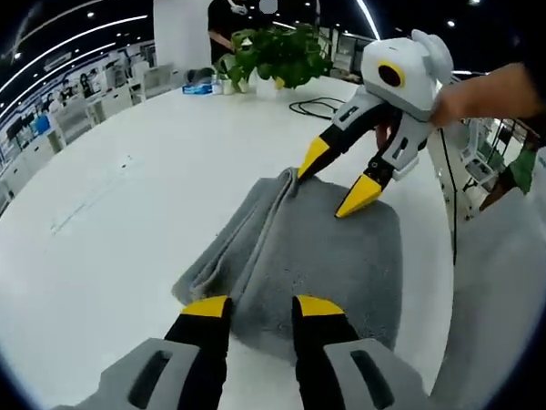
Say how far the grey towel near (312, 252) is from the potted plant near (275, 55). Use centimetres.
57.8 cm

Tell me the distance from the camera to the potted plant near (275, 55). Use centimetres.
45.8 cm

Okay, the grey towel near (312, 252) versus the white bench near (121, 198): which one's closer to the camera?
the grey towel

Between the white bench near (121, 198) and the point at (300, 125), what's the distance (centimetres)?
41.3 cm

Say the depth of the point at (300, 125). Use centimetres.
44.3 cm

Which is nearer in depth, the point at (237, 296) or the point at (299, 247)?
the point at (237, 296)

Find the distance between the point at (409, 335) and the camera. Use centimetres.
12.8 cm

For this image, is the camera closer to the point at (305, 254) or not, when compared with the point at (288, 198)? Yes or no?
yes

